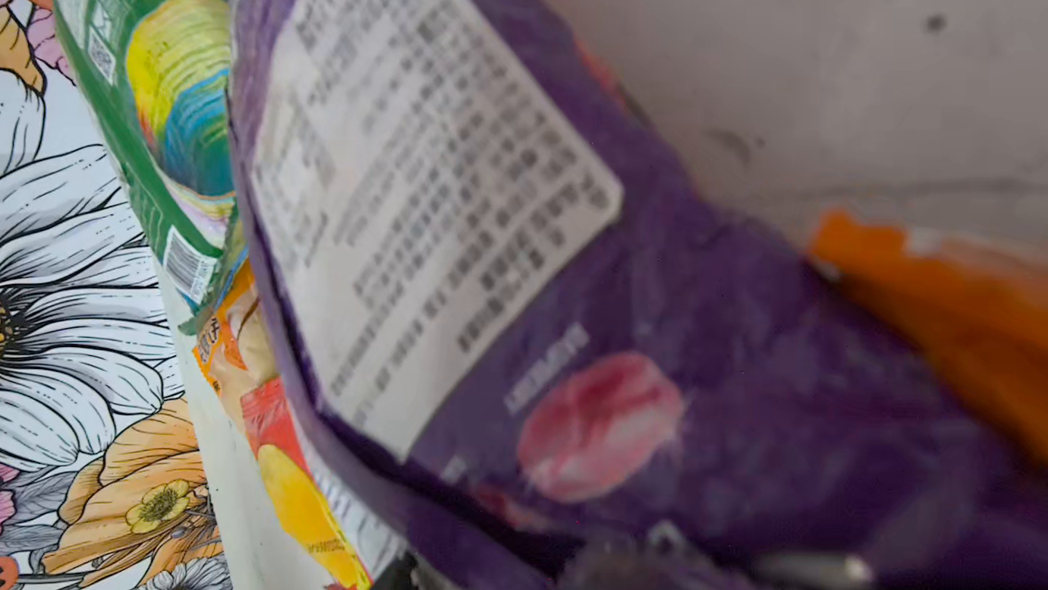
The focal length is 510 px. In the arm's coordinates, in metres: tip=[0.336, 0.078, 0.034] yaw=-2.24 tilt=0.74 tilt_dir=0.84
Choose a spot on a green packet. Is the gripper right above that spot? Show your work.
Green packet: at (144, 29)
Spot straight below the gripper: (556, 589)
Offset right in the picture ≈ -0.155 m
Offset up in the picture ≈ 0.089 m
Picture right, in the arm's axes = (cos(yaw), sin(yaw)) = (cos(-2.24), sin(-2.24)) = (-0.620, -0.784)
Picture up, in the arm's axes = (-sin(yaw), cos(yaw)) = (0.784, -0.620)
Move = offset right * picture right + offset up * picture up = -0.155 * (-0.620, -0.784) + 0.089 * (0.784, -0.620) = (0.166, 0.066) m
Goal = tip + move = (0.336, 0.078) + (0.166, 0.066) = (0.502, 0.144) m
Distance to move = sqrt(0.166^2 + 0.066^2) = 0.179 m
Lined up (within 0.02 m)? 0.179 >= 0.02, so no
